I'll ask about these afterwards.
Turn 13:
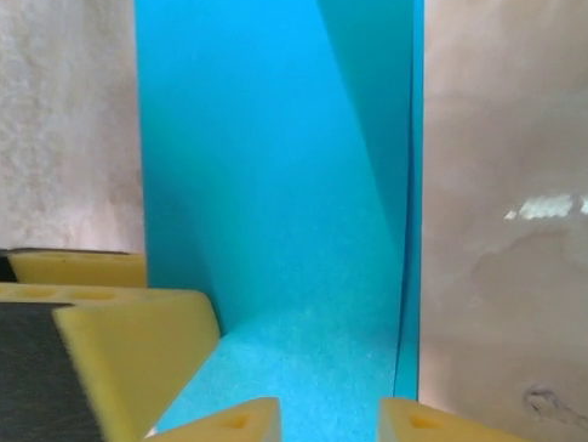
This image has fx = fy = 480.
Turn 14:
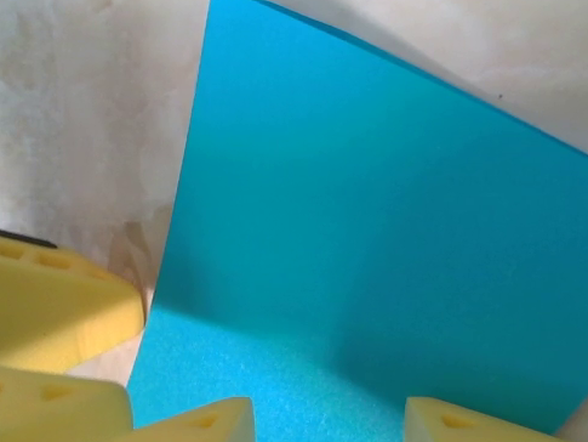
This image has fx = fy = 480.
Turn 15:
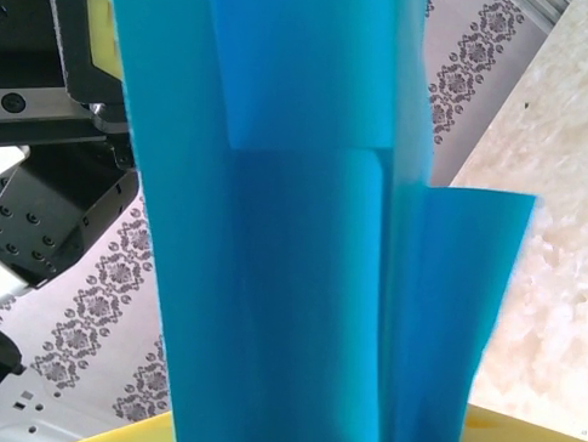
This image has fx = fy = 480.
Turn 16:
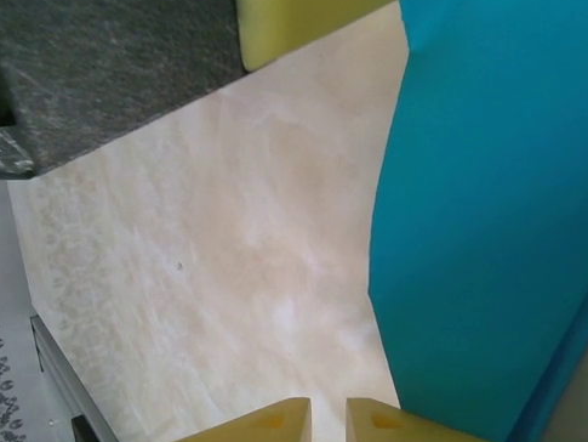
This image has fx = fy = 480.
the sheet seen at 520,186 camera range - 7.0 cm
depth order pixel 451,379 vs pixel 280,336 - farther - pixel 280,336
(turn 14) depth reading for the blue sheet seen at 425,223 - 8.4 cm
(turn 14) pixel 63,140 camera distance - 17.2 cm
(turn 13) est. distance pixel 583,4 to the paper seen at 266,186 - 8.1 cm
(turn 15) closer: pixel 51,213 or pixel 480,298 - pixel 480,298
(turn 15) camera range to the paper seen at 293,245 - 5.3 cm
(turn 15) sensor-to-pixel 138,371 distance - 67.9 cm
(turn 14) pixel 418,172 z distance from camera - 8.4 cm
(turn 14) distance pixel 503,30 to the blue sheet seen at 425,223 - 3.4 cm
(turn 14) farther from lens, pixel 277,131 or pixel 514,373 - pixel 277,131
